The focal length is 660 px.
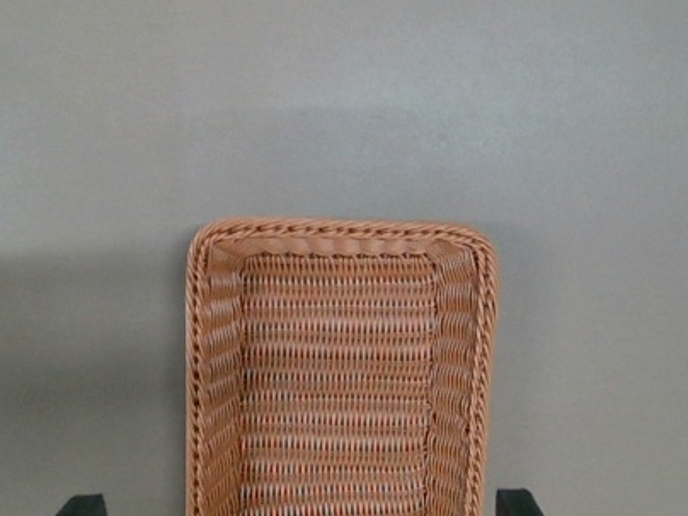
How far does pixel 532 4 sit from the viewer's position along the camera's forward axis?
0.554 metres

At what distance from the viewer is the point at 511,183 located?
0.572 m

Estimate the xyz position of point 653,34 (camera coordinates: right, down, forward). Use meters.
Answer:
(0.264, -0.190, 0.559)

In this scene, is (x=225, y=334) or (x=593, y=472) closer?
(x=225, y=334)

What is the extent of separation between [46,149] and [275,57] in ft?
0.684

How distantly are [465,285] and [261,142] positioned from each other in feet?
0.688

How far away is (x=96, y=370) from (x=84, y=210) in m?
0.142

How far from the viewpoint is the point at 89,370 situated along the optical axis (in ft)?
1.912

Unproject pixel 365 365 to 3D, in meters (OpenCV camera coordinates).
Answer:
(0.019, 0.095, 0.583)

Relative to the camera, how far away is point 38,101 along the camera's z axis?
1.813 feet

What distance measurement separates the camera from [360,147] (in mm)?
565

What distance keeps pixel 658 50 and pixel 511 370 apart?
0.305m

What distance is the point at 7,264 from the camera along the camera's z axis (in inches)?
22.41

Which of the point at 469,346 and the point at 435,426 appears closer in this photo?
the point at 469,346

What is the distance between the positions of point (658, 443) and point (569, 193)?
24.9 centimetres

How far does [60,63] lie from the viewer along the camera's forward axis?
1.802ft

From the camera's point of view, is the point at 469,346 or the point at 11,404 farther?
the point at 11,404

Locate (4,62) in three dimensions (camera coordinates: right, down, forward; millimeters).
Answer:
(-283, -163, 548)

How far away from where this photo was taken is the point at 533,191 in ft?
1.882

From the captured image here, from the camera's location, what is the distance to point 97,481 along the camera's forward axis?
59.5cm

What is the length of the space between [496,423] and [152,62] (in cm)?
43.6
